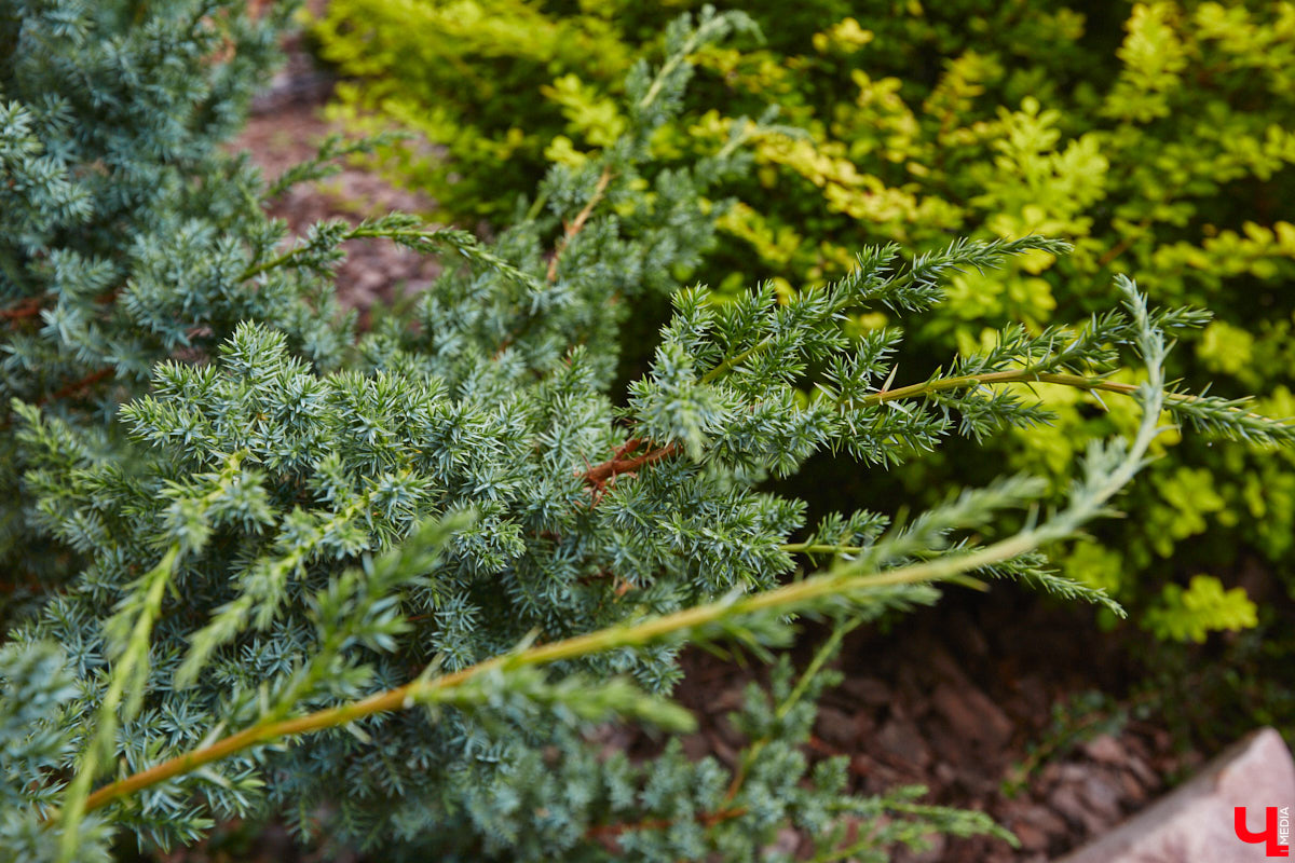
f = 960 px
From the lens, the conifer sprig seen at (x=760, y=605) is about 0.273 m away.
